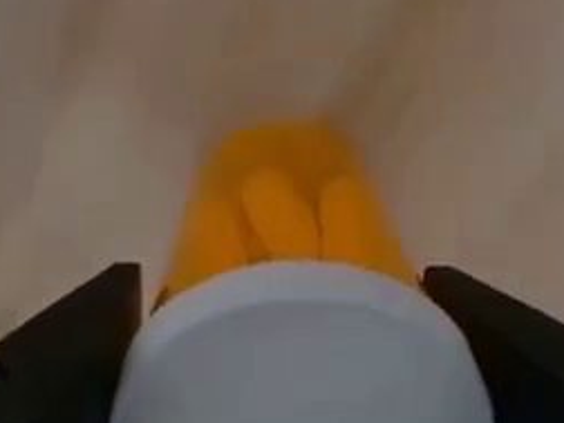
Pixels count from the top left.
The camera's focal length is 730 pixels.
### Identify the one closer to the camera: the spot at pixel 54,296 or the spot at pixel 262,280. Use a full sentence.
In this photo, of the spot at pixel 54,296 and the spot at pixel 262,280, the one closer to the camera is the spot at pixel 262,280.

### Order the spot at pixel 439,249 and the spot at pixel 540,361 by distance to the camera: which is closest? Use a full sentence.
Comparing how far the spot at pixel 439,249 and the spot at pixel 540,361 are from the camera, the nearer is the spot at pixel 540,361.

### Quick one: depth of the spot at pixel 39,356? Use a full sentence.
From where the picture was taken, the spot at pixel 39,356 is about 74 millimeters away.

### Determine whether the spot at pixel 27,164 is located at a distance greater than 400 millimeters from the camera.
nope

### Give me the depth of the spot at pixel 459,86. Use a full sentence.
The camera is separated from the spot at pixel 459,86 by 153 millimeters.

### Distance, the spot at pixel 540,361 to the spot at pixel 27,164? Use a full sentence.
The distance from the spot at pixel 540,361 to the spot at pixel 27,164 is 113 millimeters.

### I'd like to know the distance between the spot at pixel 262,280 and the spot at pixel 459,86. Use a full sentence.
The segment joining the spot at pixel 262,280 and the spot at pixel 459,86 has a length of 84 millimeters.

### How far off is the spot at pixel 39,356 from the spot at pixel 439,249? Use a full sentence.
The 3D distance between the spot at pixel 439,249 and the spot at pixel 39,356 comes to 114 millimeters.

